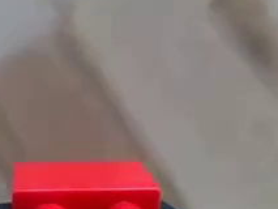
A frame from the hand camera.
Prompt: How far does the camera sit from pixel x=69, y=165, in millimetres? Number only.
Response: 102

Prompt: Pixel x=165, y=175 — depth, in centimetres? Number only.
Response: 13.1

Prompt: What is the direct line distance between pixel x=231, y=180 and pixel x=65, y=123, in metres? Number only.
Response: 0.053

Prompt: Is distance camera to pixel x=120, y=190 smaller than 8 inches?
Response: Yes.

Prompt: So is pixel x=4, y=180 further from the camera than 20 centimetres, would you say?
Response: No.

